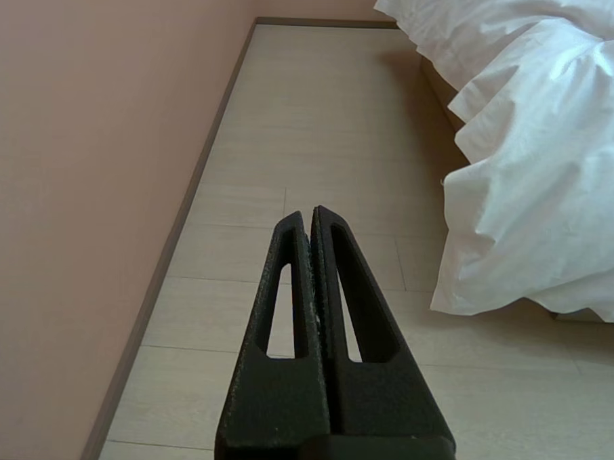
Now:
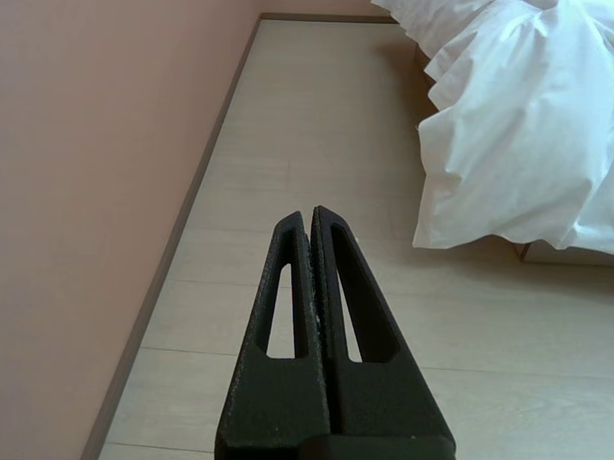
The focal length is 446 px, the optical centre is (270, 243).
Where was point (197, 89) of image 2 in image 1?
[180, 114]
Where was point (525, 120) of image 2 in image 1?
[579, 178]
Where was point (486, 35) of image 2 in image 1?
[530, 71]
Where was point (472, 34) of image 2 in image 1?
[511, 67]
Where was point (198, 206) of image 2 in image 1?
[181, 248]
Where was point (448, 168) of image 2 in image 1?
[478, 229]
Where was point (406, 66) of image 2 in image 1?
[412, 77]
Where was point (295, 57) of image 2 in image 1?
[293, 67]
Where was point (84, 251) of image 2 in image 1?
[16, 360]
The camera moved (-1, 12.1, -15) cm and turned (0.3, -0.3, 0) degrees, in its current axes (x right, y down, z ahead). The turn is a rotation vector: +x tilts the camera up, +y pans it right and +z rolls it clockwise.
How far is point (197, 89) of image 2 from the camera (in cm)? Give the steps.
Match in image 1: (180, 114)
Lens distortion: small
Without the rotation = (180, 114) rotated by (-0.3, 0.3, 0) degrees = (183, 117)
Disparity in y = 117 − 89 = 28 px
Pixels from centre = 117 − 243 = -126 px
Depth = (focal length × move down − pixels from centre × move ahead) ÷ disparity = (446 × 12.1 − (-126) × (-15)) ÷ 28 = (5396.6 − 1890) ÷ 28 = 3506.6 ÷ 28 = 125.2 cm
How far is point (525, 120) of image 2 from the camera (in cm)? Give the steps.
Match in image 1: (579, 178)
Lens distortion: small
Without the rotation = (579, 178) rotated by (-0.3, 0.3, 0) degrees = (582, 180)
Disparity in y = 180 − 120 = 60 px
Pixels from centre = 180 − 243 = -63 px
Depth = (focal length × move down − pixels from centre × move ahead) ÷ disparity = (446 × 12.1 − (-63) × (-15)) ÷ 60 = (5396.6 − 945) ÷ 60 = 4451.6 ÷ 60 = 74.2 cm
